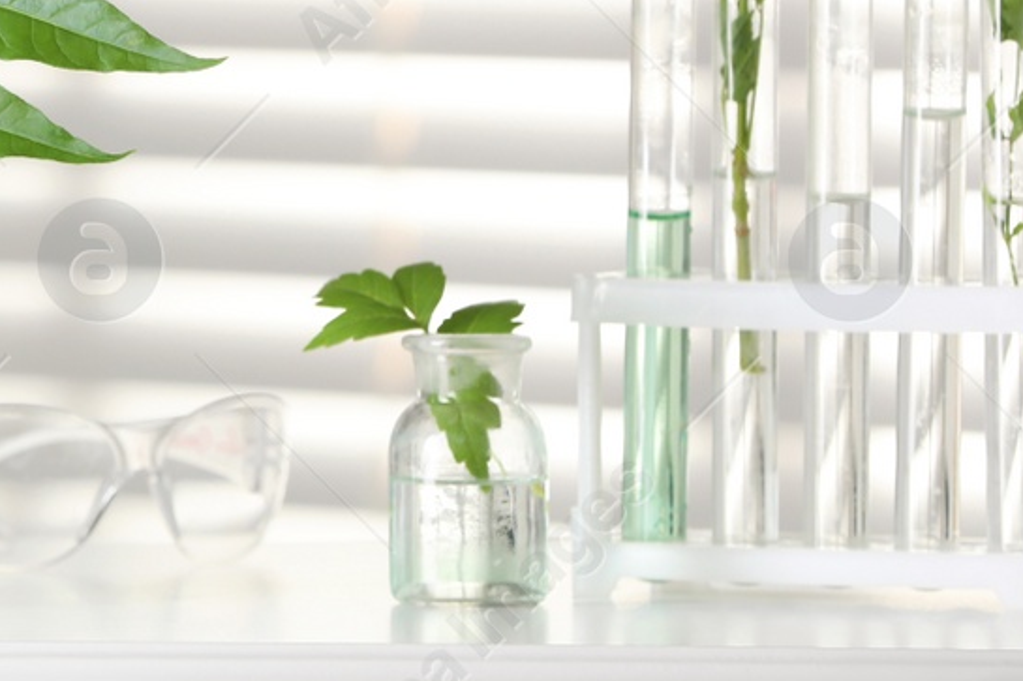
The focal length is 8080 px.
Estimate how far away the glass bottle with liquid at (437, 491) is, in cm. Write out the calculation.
Endpoints: (473, 335), (472, 605)
Actual span ≈ 6.5 cm
Apparent span = √((473 - 472)² + (605 - 335)²) = 270 px
Depth = focal length · actual span / apparent span = 8080 · 6.5 / 270 = 194.5 cm
